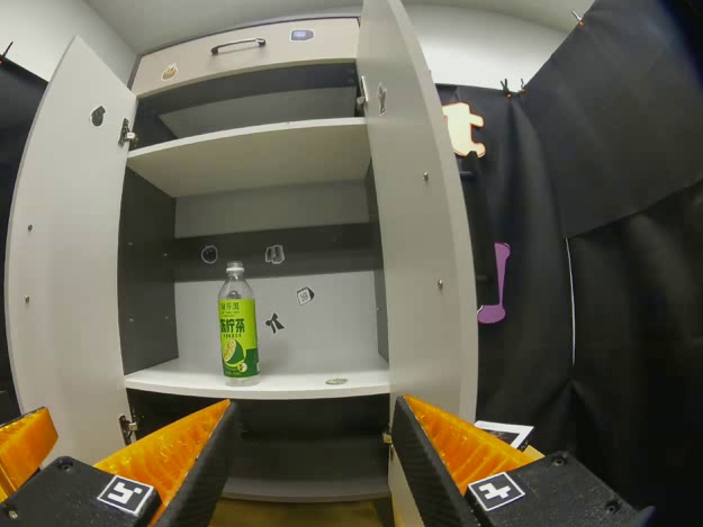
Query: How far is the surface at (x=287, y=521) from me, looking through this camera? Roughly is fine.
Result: The image puts the surface at (x=287, y=521) at a depth of 48 centimeters.
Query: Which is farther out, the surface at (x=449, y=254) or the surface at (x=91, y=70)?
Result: Ranking the surface at (x=449, y=254) and the surface at (x=91, y=70) by depth, the farther comes out as the surface at (x=91, y=70).
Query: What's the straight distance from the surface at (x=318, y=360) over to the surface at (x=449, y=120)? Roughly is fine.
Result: The estimated distance from the surface at (x=449, y=120) to the surface at (x=318, y=360) is 100 centimeters.
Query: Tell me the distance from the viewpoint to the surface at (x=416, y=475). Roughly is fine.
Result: The image puts the surface at (x=416, y=475) at a depth of 10 centimeters.
